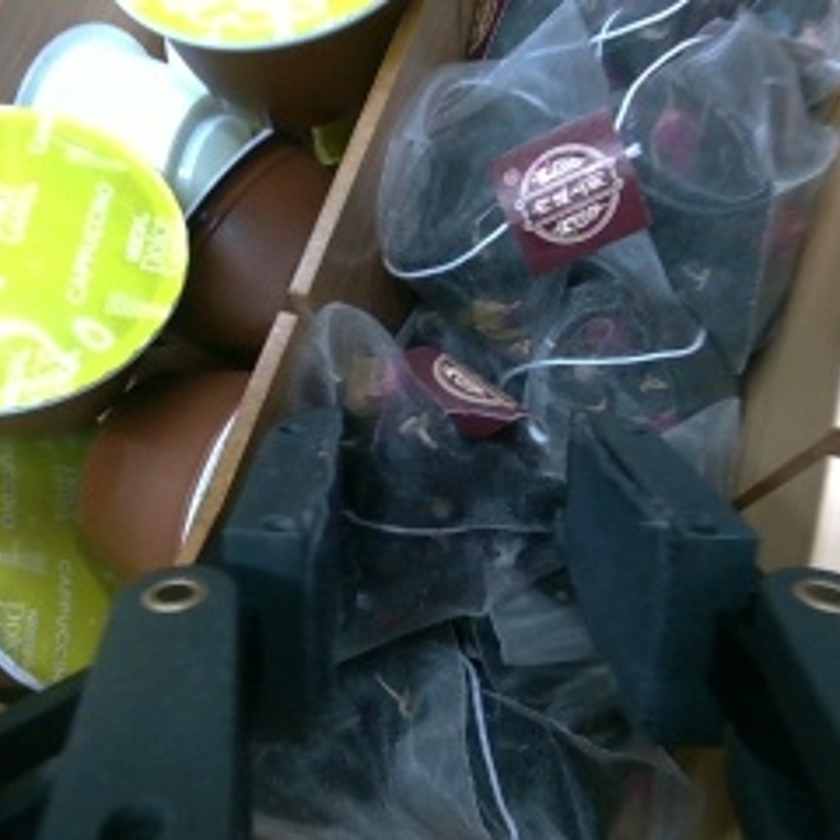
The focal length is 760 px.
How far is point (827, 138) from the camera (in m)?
0.116
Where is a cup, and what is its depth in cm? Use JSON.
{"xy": [96, 78], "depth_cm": 14.3}
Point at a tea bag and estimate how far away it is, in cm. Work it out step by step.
Location: (736, 155)
Edge pixels: (668, 59), (791, 275)
Size in the image = √((791 - 668)² + (275 - 59)²) = 249 px
Real size ≈ 4.0 cm
Depth = focal length · real size / size in the image = 760 · 4.0 / 249 = 12.2 cm
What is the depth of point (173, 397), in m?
0.122
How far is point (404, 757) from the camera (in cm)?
10.9
